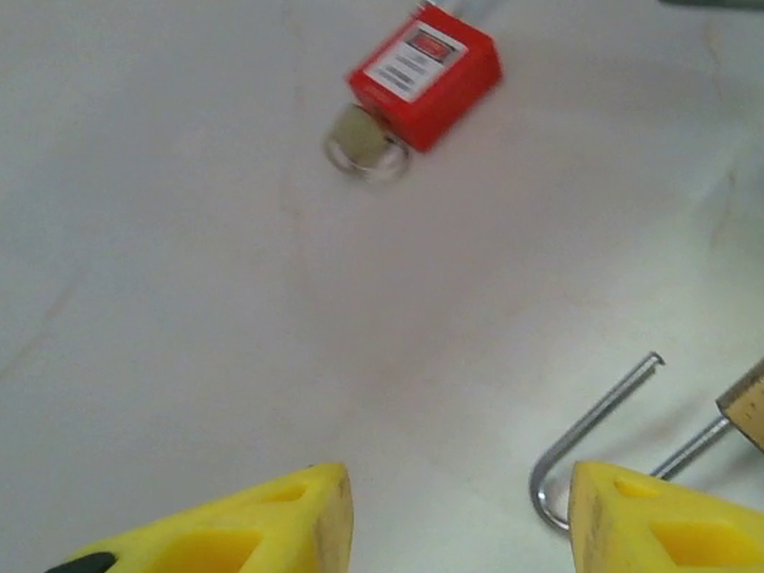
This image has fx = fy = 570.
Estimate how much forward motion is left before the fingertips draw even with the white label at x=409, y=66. Estimated 15.1 cm.
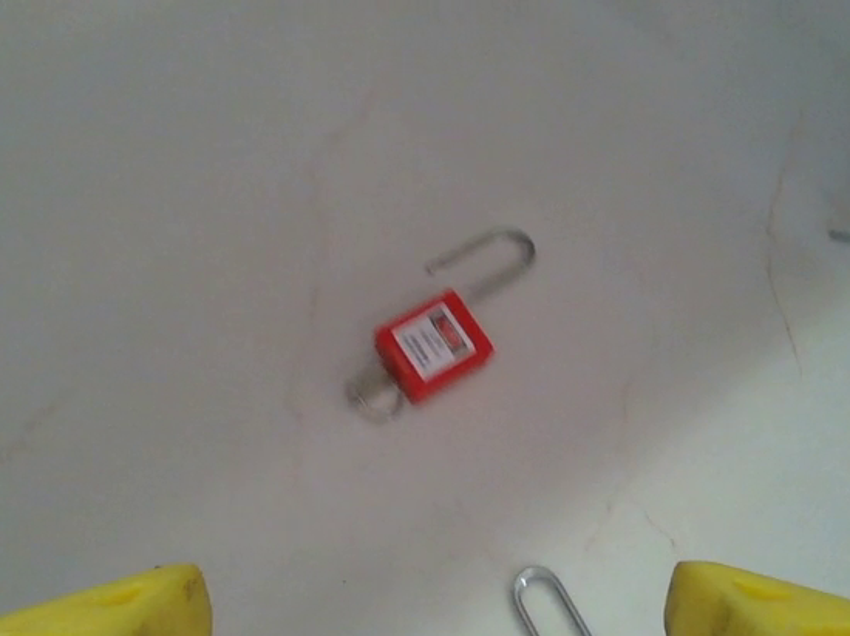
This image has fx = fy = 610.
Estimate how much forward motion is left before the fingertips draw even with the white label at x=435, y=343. Estimated 19.5 cm.
